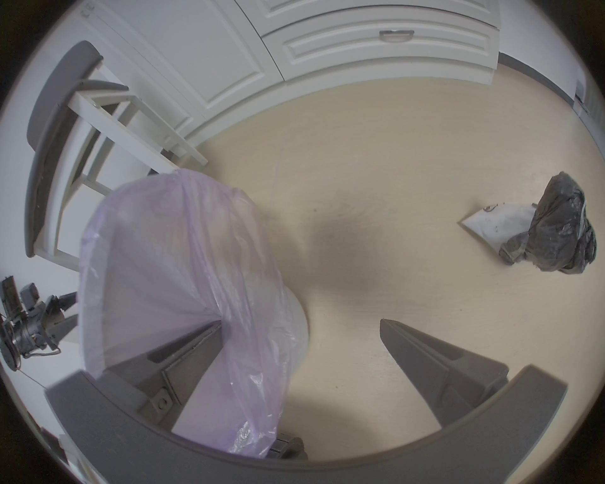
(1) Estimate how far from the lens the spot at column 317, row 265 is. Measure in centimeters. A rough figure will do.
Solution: 27
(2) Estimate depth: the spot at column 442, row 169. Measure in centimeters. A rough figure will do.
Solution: 23
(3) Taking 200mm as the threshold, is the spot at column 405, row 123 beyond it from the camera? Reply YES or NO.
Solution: YES.
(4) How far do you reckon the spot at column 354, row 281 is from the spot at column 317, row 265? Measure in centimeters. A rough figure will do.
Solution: 7
